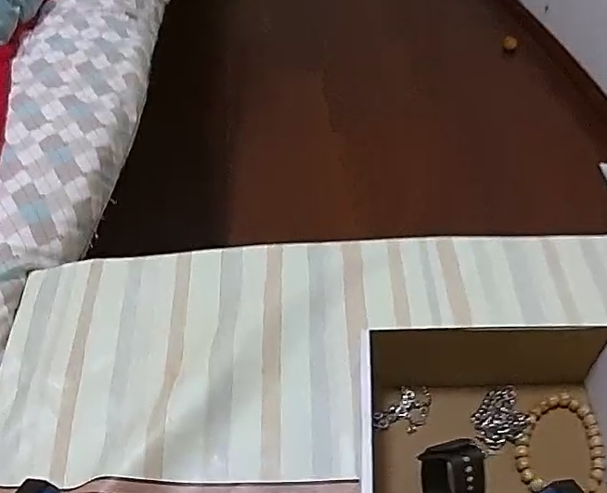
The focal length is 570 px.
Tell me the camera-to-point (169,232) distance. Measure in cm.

116

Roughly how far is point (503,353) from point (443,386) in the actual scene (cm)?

5

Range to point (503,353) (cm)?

36

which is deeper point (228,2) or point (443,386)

point (228,2)

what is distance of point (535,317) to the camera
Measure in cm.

43

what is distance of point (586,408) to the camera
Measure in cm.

36

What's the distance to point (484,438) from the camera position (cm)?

36

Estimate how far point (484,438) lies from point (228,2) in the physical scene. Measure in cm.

200

